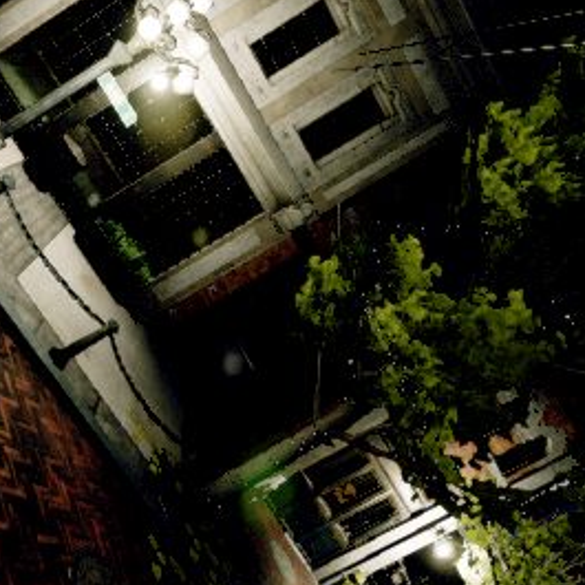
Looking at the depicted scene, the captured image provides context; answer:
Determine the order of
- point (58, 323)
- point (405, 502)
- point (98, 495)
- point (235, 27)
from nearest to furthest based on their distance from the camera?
point (98, 495), point (58, 323), point (235, 27), point (405, 502)

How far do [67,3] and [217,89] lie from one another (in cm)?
270

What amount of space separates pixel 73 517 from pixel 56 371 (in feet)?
5.91

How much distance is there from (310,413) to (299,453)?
4.40 metres

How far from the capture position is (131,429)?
930 cm

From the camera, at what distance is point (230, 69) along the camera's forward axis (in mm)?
11263

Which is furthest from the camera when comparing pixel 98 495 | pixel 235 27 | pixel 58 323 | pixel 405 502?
pixel 405 502

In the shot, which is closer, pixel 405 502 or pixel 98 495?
pixel 98 495

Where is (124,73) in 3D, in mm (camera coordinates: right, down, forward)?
(-2768, -3567, 11284)

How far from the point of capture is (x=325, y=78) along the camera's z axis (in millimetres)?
11643

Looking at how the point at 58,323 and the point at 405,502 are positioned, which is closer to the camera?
the point at 58,323

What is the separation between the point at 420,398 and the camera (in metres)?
8.09

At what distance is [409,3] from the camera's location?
37.7ft

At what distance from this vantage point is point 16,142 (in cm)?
1135

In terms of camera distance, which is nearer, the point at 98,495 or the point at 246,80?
the point at 98,495

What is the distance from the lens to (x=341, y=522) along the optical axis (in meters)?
15.8

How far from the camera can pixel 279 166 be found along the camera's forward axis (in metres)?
11.7

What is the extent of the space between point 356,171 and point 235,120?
2.24 metres

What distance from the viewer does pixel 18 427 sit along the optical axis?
6.76 meters

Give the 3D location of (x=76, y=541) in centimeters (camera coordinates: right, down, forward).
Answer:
(-211, 241, 663)

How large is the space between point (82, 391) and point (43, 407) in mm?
925

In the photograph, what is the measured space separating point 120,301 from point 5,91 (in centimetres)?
394

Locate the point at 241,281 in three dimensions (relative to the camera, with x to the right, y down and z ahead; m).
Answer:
(-0.97, -0.20, 12.87)
